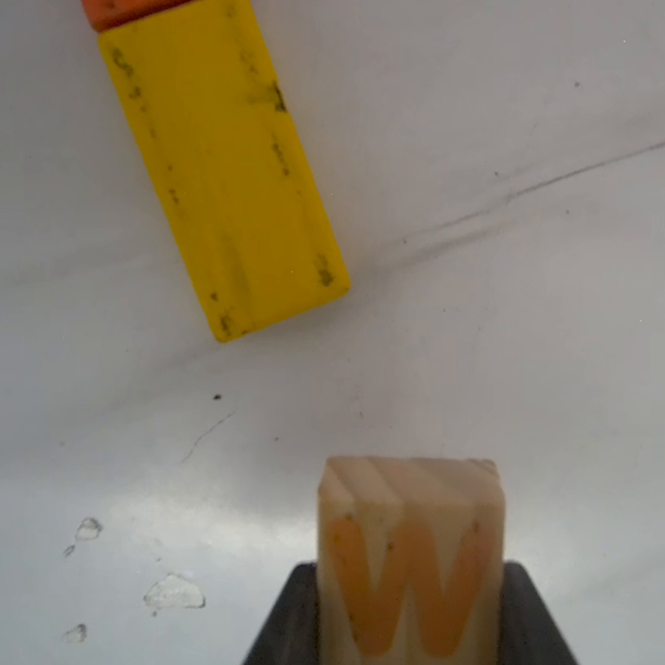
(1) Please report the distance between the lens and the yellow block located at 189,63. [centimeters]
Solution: 10.1 centimeters
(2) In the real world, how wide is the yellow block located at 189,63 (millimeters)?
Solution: 28 millimeters
